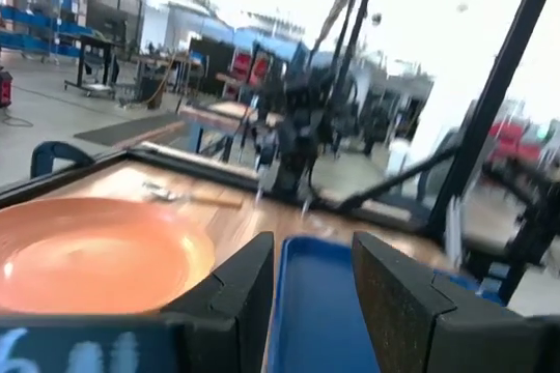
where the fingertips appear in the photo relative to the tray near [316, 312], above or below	above
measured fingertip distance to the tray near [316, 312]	339mm
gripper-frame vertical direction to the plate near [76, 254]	down
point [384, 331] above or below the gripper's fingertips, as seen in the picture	below
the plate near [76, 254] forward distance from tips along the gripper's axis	249mm
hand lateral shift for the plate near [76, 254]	261mm to the left
